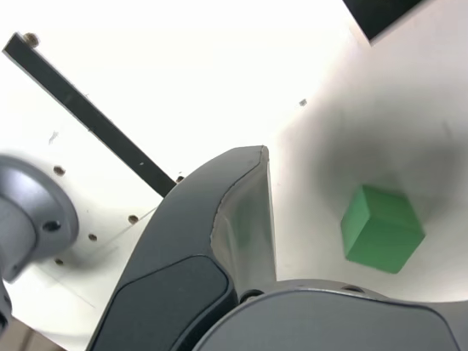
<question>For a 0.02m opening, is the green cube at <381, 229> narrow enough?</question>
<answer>no</answer>
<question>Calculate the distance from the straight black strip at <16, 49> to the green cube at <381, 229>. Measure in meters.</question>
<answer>0.270m</answer>
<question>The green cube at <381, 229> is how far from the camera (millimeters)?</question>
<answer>214mm from the camera.</answer>
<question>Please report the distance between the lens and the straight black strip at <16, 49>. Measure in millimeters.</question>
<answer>221mm.</answer>
